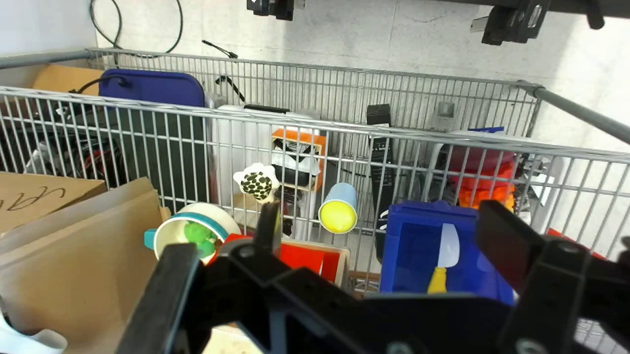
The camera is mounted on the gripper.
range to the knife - 19.3in
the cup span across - 1.8in
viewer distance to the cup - 17.3in
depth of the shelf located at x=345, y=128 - 19.1in
